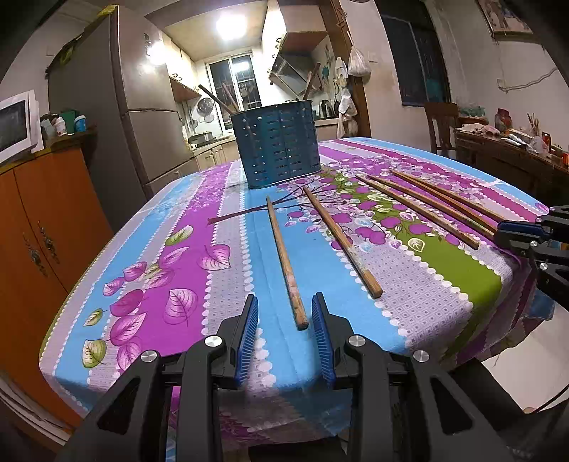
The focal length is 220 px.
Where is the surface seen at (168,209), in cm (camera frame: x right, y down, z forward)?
(-24.8, -7.1, 42.1)

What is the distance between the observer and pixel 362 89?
1.268 m

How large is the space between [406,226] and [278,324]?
0.155 meters

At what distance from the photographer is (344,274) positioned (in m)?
0.160

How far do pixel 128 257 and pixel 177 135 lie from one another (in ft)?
3.763

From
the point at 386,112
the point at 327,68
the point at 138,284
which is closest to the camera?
the point at 138,284

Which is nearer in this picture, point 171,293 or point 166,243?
point 171,293

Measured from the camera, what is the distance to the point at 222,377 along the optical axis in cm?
6.3

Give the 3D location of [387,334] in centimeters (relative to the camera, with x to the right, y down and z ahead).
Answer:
(6.0, 5.4, 10.8)

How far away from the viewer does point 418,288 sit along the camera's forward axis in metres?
0.129

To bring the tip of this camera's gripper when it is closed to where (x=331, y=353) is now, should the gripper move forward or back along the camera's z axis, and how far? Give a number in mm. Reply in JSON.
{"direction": "back", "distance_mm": 58}

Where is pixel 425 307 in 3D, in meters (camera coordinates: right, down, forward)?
(0.091, 0.042, 0.115)

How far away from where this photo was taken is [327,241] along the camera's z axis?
0.201 metres

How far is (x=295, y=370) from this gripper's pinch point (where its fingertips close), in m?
0.044

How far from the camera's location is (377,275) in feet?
0.494

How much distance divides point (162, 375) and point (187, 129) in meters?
3.746

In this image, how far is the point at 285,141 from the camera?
0.352 m

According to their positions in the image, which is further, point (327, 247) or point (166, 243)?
point (166, 243)

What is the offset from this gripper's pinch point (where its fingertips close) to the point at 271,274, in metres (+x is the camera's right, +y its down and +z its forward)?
(-0.010, -0.009, 0.047)

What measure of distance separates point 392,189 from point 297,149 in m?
0.181

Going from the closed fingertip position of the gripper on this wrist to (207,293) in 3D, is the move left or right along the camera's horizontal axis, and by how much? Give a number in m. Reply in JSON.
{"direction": "left", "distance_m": 0.063}

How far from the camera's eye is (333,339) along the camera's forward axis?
0.080 metres

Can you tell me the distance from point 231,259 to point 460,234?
0.737 feet

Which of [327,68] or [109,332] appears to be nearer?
[109,332]

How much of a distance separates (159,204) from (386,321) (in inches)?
21.29

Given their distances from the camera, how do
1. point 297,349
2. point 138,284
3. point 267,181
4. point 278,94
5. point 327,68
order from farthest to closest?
point 278,94 > point 327,68 > point 267,181 > point 138,284 > point 297,349

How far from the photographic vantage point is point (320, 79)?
1.894m
